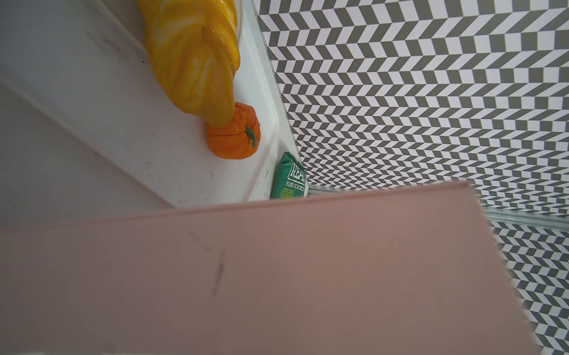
Q: How far does the yellow braided pastry at (x=194, y=61) lie from the point of view of this shot (cm)?
A: 16.3
Q: Does the gap between the lens and point (x=169, y=57) exceed 9.3 centimeters?
A: Yes.
Q: What's nearer the camera in this picture, the small orange pumpkin at (x=236, y=135) or point (x=419, y=82)?
A: small orange pumpkin at (x=236, y=135)
Q: Say which is more distant from the camera: point (x=471, y=160) or point (x=423, y=36).
A: point (x=471, y=160)
Q: Say the depth of point (x=292, y=74). Use cm.
A: 41.3
Q: Which is farther away in this picture, point (x=454, y=123) or point (x=356, y=161)?
A: point (x=356, y=161)
Q: Please give distance of the yellow braided pastry at (x=194, y=61) from the small orange pumpkin at (x=236, y=135). Use cm.
A: 10.3
